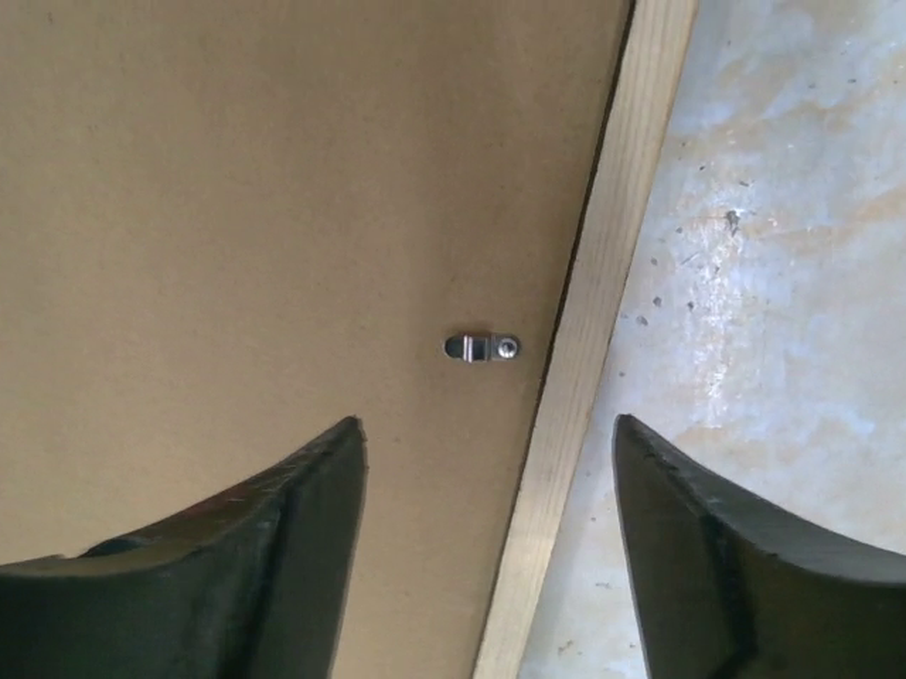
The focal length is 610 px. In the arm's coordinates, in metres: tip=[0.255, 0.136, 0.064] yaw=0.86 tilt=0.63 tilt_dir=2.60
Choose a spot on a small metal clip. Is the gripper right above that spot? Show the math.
Small metal clip: pixel (469, 347)
Where the gripper would land: (509, 372)
Error right in the picture: about -0.012 m
Error up in the picture: about 0.008 m
Picture right, in the arm's axes = (cos(yaw), sin(yaw)) = (cos(0.86), sin(0.86)) = (0.652, 0.758)
Picture up, in the arm's axes = (-sin(yaw), cos(yaw)) = (-0.758, 0.652)
Move = error right * picture right + error up * picture up = -0.012 * (0.652, 0.758) + 0.008 * (-0.758, 0.652) = (-0.014, -0.004) m
Goal = tip + move = (0.255, 0.136) + (-0.014, -0.004) = (0.241, 0.132) m
Length of the move = sqrt((-0.014)^2 + (-0.004)^2) = 0.015 m
Lined up (within 0.02 m)? 0.015 < 0.02, so yes
